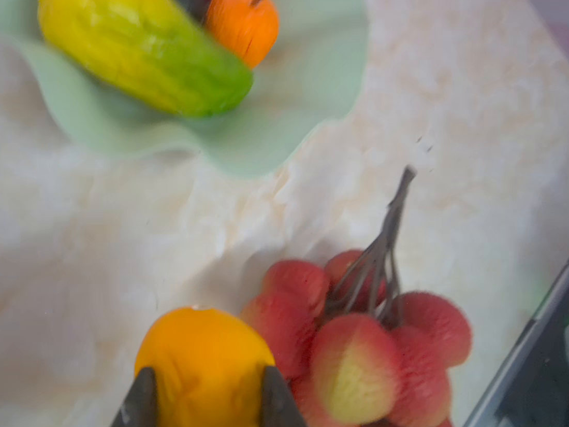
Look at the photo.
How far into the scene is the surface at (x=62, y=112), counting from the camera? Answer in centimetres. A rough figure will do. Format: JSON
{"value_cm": 13}
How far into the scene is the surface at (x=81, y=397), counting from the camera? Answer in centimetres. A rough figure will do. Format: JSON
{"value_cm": 16}
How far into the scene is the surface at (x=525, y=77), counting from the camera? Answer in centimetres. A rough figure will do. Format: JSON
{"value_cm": 43}
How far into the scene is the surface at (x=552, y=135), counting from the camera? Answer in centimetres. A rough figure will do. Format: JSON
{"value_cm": 43}
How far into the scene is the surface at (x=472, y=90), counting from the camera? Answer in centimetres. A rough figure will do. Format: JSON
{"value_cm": 38}
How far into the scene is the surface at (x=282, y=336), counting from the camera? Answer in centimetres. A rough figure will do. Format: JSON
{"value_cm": 17}
